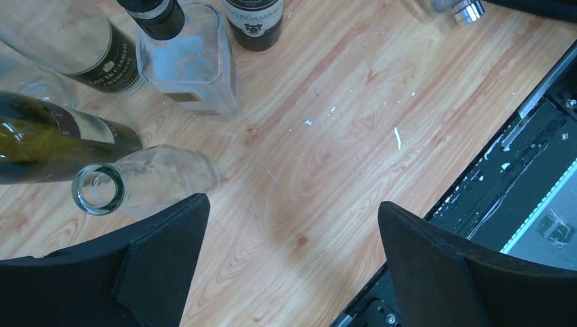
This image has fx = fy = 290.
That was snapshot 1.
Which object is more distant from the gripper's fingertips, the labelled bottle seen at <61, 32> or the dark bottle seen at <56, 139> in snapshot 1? The labelled bottle
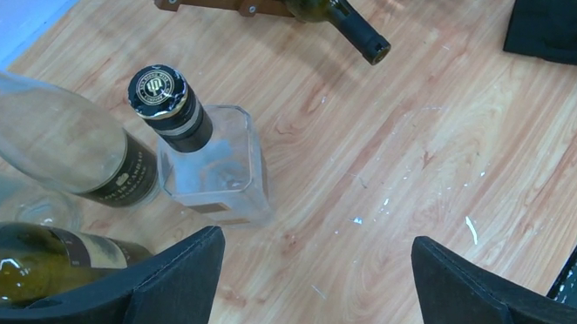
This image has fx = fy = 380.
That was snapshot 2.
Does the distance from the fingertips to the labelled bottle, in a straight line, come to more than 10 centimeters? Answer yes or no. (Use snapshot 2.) Yes
